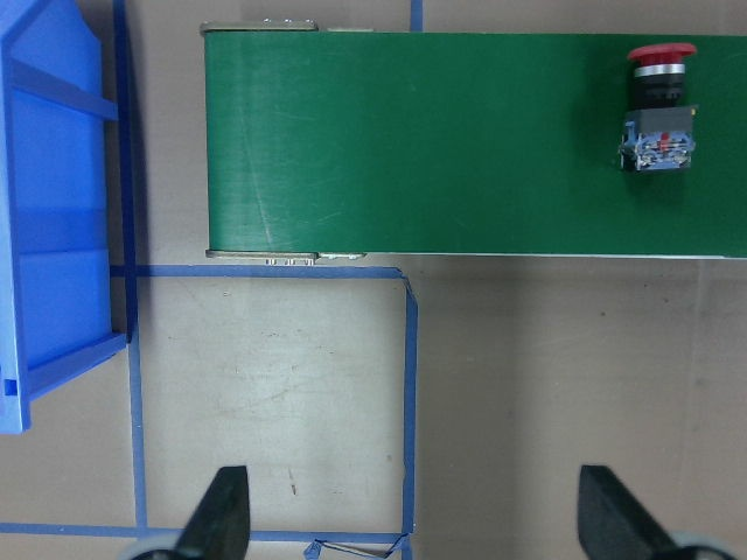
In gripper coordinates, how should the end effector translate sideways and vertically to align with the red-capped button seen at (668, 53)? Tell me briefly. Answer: Move 0.174 m right and 0.184 m up.
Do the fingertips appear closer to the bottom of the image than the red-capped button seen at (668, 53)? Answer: Yes.
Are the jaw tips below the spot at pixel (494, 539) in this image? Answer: No.
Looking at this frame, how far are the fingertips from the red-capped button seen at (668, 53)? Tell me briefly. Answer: Close to 0.325 m.
